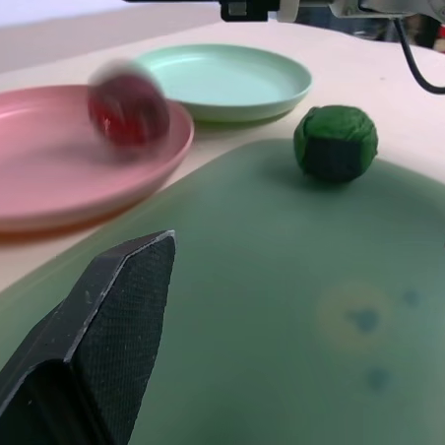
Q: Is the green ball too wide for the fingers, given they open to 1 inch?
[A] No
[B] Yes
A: [B]
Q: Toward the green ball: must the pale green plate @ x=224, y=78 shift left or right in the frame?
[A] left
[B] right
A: [B]
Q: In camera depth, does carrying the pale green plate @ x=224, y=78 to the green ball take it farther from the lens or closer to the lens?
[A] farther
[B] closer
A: [B]
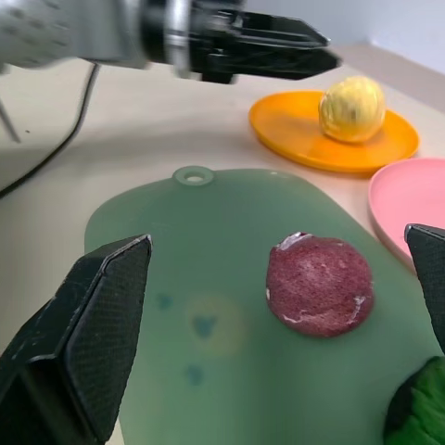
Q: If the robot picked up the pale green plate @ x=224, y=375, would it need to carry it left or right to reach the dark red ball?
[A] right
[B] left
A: [A]
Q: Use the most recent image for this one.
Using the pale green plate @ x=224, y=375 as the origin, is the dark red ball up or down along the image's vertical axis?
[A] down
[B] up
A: [B]
